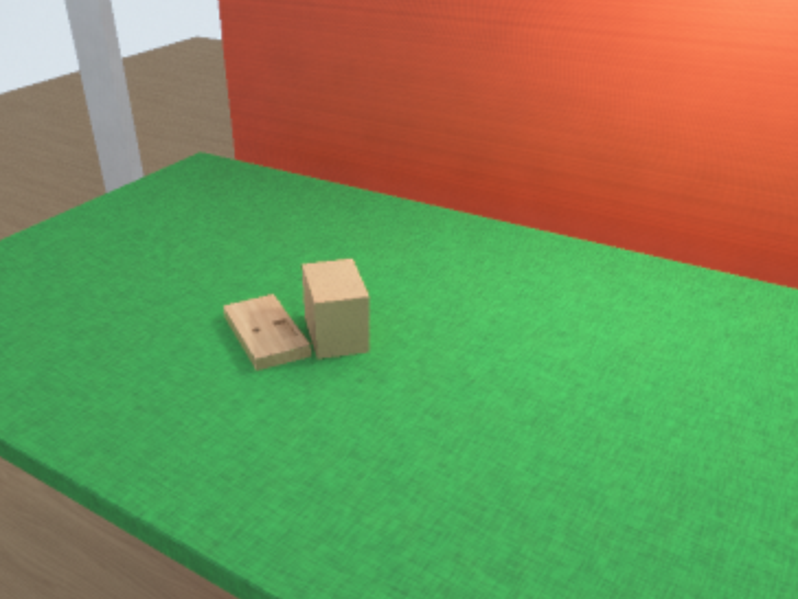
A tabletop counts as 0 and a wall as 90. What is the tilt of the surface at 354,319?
90 deg.
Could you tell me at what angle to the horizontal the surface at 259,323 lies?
0 deg.
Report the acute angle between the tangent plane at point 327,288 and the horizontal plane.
1 deg.
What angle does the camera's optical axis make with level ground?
30 deg.
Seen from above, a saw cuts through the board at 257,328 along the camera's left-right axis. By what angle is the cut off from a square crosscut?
28 deg.
